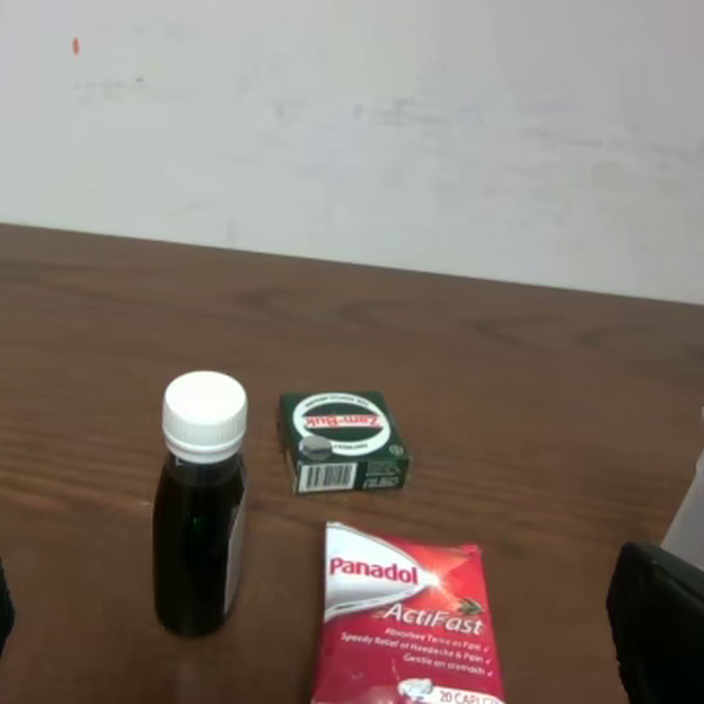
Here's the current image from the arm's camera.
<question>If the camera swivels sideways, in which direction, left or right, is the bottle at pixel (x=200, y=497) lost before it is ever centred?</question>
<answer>right</answer>
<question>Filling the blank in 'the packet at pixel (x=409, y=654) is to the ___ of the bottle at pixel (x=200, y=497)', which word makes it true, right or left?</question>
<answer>right</answer>
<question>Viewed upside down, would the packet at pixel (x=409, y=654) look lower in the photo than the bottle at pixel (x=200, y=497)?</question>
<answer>no</answer>
